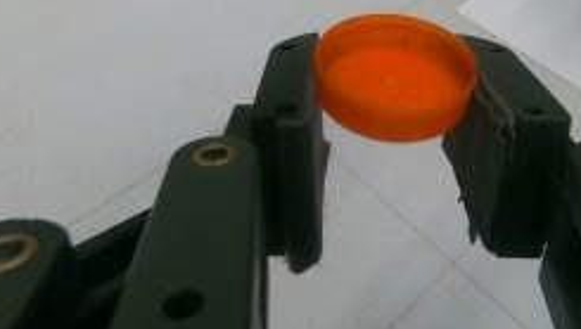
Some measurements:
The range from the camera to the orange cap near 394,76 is 10.3 centimeters.
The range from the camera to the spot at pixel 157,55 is 21.5 centimeters.
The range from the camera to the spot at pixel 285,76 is 9.6 centimeters.
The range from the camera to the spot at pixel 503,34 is 21.5 centimeters.
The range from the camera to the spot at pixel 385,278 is 15.9 centimeters.
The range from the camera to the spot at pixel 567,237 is 7.7 centimeters.
